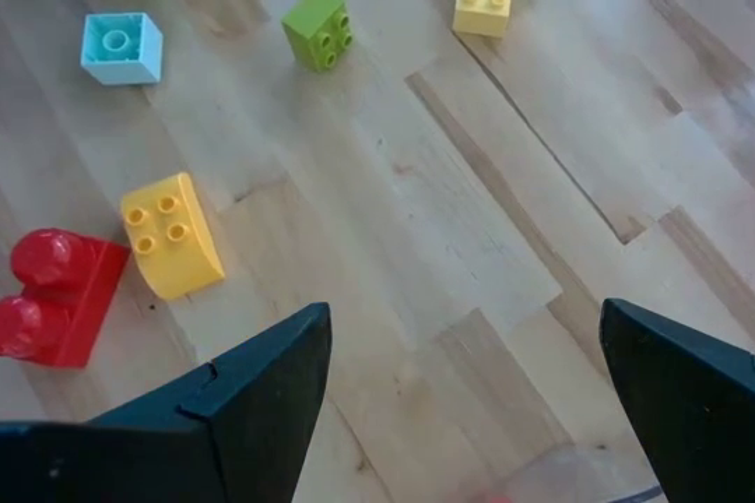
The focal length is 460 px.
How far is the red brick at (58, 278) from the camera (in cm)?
20.8
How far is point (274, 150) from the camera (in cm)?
26.0
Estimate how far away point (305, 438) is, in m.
0.09
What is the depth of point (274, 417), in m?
0.07
